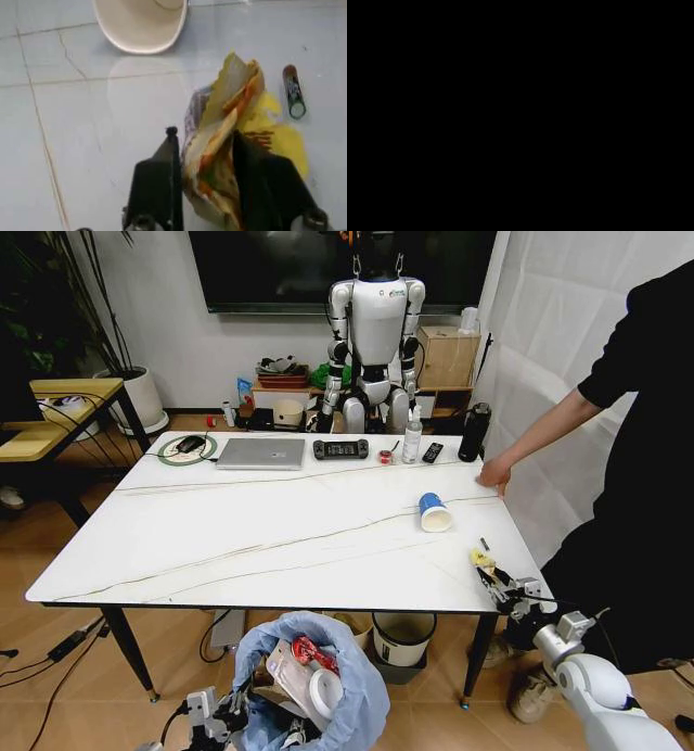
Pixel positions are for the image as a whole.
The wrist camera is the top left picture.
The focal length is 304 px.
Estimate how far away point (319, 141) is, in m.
0.19
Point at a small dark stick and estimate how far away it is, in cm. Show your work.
Pixel: (292, 90)
Endpoints: (287, 65), (299, 119)
Apparent size = √((299 - 287)² + (119 - 65)²) = 55 px
Physical size ≈ 4.1 cm
Depth = focal length · physical size / apparent size = 304 · 4.1 / 55 = 22.7 cm
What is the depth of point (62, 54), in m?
0.32
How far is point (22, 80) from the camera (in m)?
0.29
